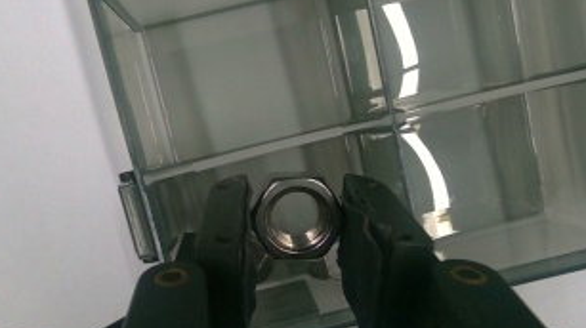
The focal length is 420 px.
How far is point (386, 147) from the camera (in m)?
0.10
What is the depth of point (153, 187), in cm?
10.4
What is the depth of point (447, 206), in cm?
14.7
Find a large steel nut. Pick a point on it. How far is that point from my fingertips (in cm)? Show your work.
Where the fingertips would meet: at (293, 207), depth ≈ 11.2 cm
Large steel nut: at (293, 243), depth ≈ 8.6 cm
Forward = object depth − fingertip depth = 8.6 − 11.2 = -2.6 cm
Right of the fingertips ≈ -0.2 cm
Down from the fingertips ≈ 0.6 cm
Distance = √(forward² + right² + down²) = √((-2.6)² + (-0.2)² + 0.6²) = 2.7 cm
